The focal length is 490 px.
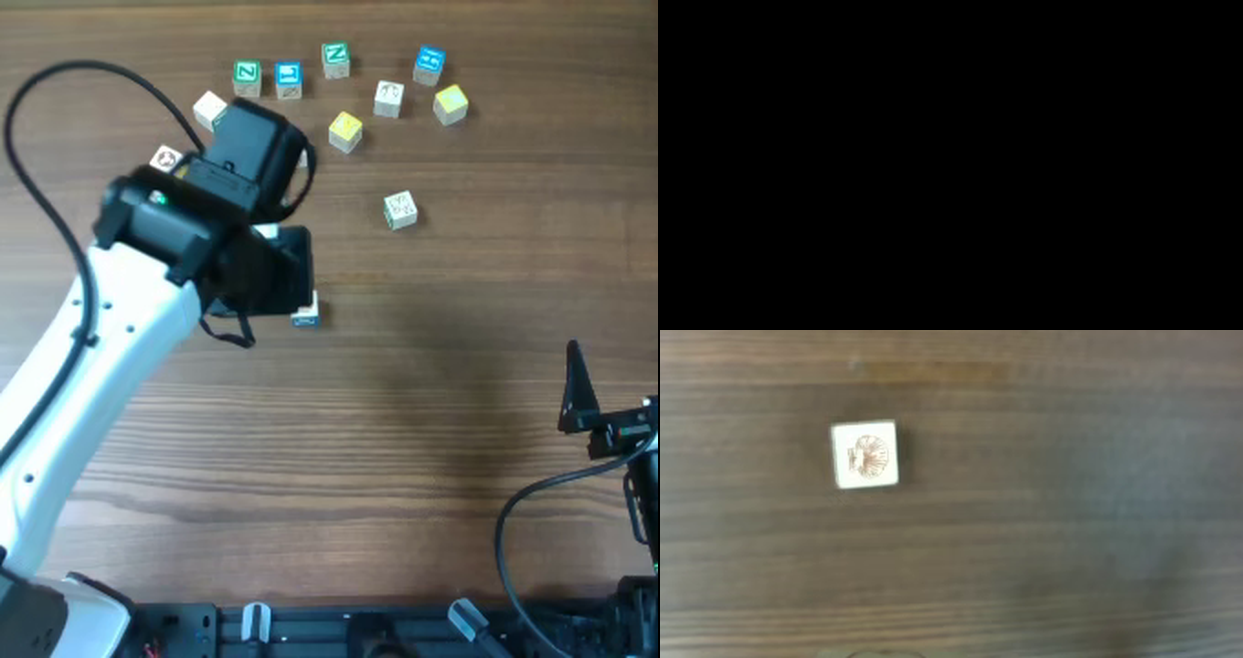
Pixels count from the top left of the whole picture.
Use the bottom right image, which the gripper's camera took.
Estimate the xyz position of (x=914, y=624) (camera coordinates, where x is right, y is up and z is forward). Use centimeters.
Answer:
(-2.2, -7.7, 28.7)

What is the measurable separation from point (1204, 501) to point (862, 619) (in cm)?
22.9

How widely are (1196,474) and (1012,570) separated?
0.133m

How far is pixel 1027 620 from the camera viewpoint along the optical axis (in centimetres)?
30.8

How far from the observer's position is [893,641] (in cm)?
28.5

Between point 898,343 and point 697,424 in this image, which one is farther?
point 898,343

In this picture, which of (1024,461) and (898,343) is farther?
(1024,461)

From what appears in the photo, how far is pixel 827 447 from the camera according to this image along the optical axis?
260 mm

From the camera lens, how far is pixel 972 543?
0.291m

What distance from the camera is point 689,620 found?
0.818ft

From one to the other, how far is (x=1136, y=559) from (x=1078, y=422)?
0.097m

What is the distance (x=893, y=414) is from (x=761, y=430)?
70 mm

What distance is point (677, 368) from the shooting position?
0.234 metres

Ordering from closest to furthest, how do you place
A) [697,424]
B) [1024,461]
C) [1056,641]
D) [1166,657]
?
[697,424], [1024,461], [1056,641], [1166,657]

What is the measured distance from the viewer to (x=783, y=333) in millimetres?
247

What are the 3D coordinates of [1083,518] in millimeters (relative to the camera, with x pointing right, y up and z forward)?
(79, -15, 309)

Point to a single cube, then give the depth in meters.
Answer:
(867, 457), 0.237 meters

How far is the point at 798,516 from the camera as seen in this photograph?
0.851ft
